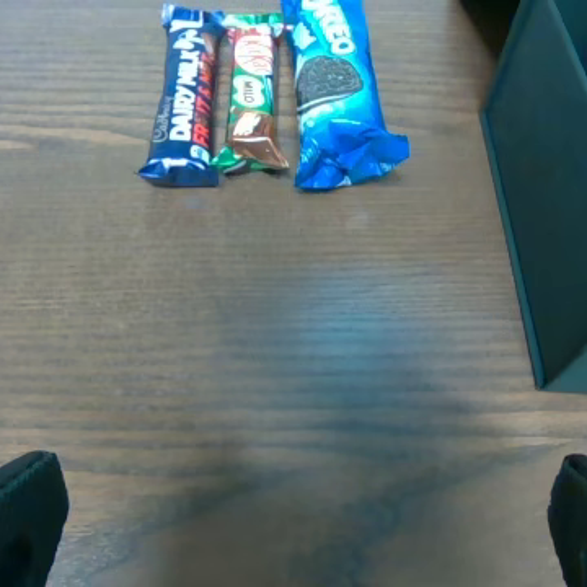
How far forward must the end effector still travel before its fingertips come level with the blue oreo packet located at (353, 152)?
A) 12.3 centimetres B) 29.0 centimetres C) 18.9 centimetres D) 8.0 centimetres
Answer: C
Does the end effector need a leftward or rightward shift to align with the blue oreo packet located at (353, 152)?
A) right B) left
Answer: A
How big a vertical shift, in the gripper's frame, aims the gripper at the blue oreo packet located at (353, 152)?
A) 2.1 centimetres down B) 2.1 centimetres up
Answer: B
